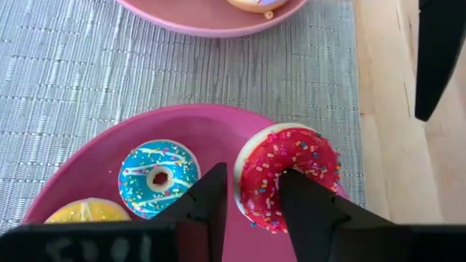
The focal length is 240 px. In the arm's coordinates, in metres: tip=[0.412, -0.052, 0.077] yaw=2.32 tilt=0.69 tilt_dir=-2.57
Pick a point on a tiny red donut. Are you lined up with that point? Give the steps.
Tiny red donut: pixel (287, 145)
Going straight down, the gripper lands at: (256, 174)
Offset right in the picture: about 0.008 m
Offset up in the picture: about 0.009 m
Picture right, in the arm's axes = (cos(yaw), sin(yaw)) = (cos(2.32), sin(2.32)) = (-0.681, 0.732)
Picture up, in the arm's axes = (-sin(yaw), cos(yaw)) = (-0.732, -0.681)
Move = offset right * picture right + offset up * picture up = 0.008 * (-0.681, 0.732) + 0.009 * (-0.732, -0.681) = (-0.012, 0.000) m
Goal = tip + move = (0.412, -0.052) + (-0.012, 0.000) = (0.400, -0.052) m
Distance to move = sqrt((-0.012)^2 + 0.000^2) = 0.012 m
Lined up (within 0.02 m)? 0.012 < 0.02, so yes
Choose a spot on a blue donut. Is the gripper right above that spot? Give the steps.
Blue donut: pixel (161, 157)
Going straight down, the gripper lands at: (256, 174)
Offset right in the picture: about -0.050 m
Offset up in the picture: about 0.015 m
Picture right, in the arm's axes = (cos(yaw), sin(yaw)) = (cos(2.32), sin(2.32)) = (-0.681, 0.732)
Picture up, in the arm's axes = (-sin(yaw), cos(yaw)) = (-0.732, -0.681)
Move = offset right * picture right + offset up * picture up = -0.050 * (-0.681, 0.732) + 0.015 * (-0.732, -0.681) = (0.023, -0.047) m
Goal = tip + move = (0.412, -0.052) + (0.023, -0.047) = (0.435, -0.099) m
Distance to move = sqrt(0.023^2 + (-0.047)^2) = 0.052 m
Lined up (within 0.02 m)? 0.052 >= 0.02, so no
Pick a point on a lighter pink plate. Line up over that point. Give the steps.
Lighter pink plate: pixel (209, 18)
Going straight down, the gripper lands at: (256, 174)
Offset right in the picture: about -0.025 m
Offset up in the picture: about 0.130 m
Picture right, in the arm's axes = (cos(yaw), sin(yaw)) = (cos(2.32), sin(2.32)) = (-0.681, 0.732)
Picture up, in the arm's axes = (-sin(yaw), cos(yaw)) = (-0.732, -0.681)
Move = offset right * picture right + offset up * picture up = -0.025 * (-0.681, 0.732) + 0.130 * (-0.732, -0.681) = (-0.078, -0.107) m
Goal = tip + move = (0.412, -0.052) + (-0.078, -0.107) = (0.334, -0.159) m
Distance to move = sqrt((-0.078)^2 + (-0.107)^2) = 0.132 m
Lined up before moving (within 0.02 m)? 0.132 >= 0.02, so no
